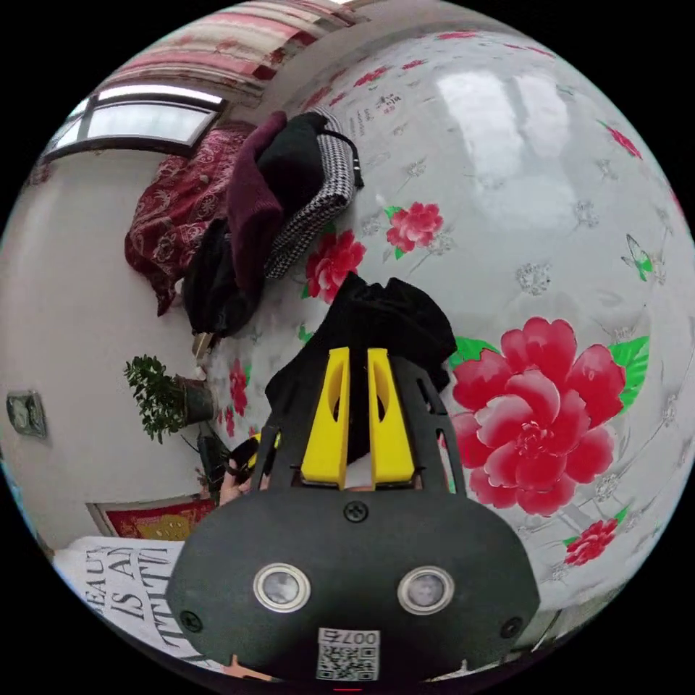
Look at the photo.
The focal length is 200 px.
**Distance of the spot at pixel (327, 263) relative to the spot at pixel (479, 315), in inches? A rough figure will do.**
12

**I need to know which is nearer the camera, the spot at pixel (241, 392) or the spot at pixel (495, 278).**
spot at pixel (495, 278)

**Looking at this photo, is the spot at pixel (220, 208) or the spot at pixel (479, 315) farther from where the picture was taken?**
spot at pixel (220, 208)

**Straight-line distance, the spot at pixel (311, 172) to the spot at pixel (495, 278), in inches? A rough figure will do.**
14

